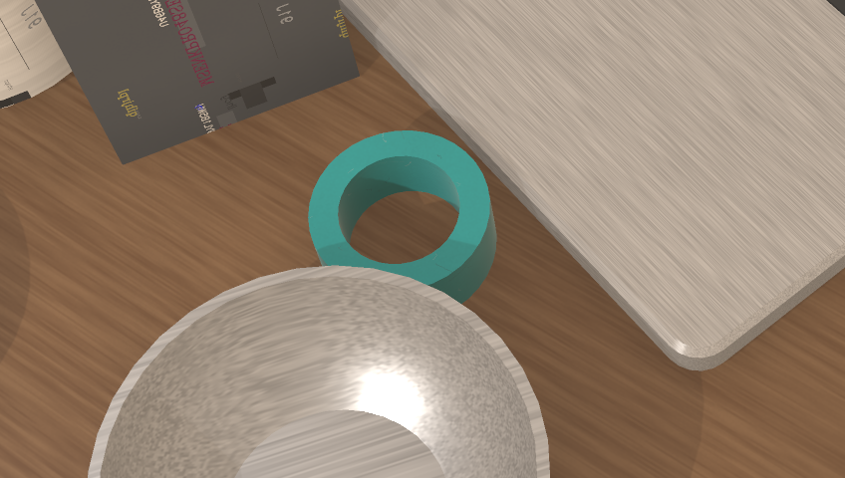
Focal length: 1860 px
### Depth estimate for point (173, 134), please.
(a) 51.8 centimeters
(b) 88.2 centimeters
(a)

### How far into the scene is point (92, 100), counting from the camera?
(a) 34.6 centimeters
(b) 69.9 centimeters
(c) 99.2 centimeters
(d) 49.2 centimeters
(d)

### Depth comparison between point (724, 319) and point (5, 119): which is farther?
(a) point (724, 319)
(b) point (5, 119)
(b)

